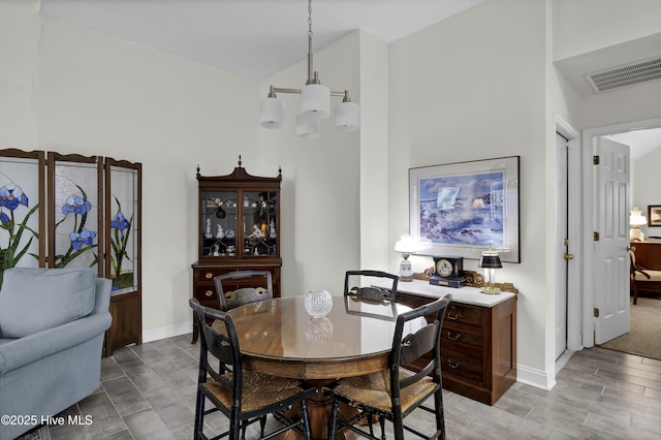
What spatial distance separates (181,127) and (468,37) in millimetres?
3237

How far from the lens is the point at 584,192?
3.75 metres

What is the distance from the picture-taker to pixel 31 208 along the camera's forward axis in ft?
10.6

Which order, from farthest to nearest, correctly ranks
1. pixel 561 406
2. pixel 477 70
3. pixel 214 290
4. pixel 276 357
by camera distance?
pixel 214 290, pixel 477 70, pixel 561 406, pixel 276 357

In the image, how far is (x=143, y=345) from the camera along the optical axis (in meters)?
3.90

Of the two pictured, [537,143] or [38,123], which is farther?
[38,123]

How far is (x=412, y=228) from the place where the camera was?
3637 mm

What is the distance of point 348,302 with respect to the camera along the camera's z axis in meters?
2.55

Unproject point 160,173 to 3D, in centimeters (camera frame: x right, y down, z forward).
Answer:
(-194, -54, 417)

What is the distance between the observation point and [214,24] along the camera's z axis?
11.8 ft

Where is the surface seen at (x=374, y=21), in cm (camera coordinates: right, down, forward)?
(42, -191, 351)

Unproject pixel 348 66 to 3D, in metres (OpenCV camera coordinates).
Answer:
(0.19, -1.58, 3.77)

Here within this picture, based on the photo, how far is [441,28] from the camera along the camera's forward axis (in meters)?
3.46

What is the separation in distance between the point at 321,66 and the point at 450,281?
106 inches

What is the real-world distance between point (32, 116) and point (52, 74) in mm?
450

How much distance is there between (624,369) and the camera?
3.21 metres

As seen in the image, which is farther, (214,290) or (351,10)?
(214,290)

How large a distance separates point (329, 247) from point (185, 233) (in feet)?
5.80

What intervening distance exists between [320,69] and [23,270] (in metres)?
3.31

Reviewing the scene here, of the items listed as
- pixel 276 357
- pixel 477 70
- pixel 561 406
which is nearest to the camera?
pixel 276 357

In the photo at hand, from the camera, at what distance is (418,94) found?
3.63 metres

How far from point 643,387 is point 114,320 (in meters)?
4.70

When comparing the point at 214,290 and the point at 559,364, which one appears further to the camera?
the point at 214,290
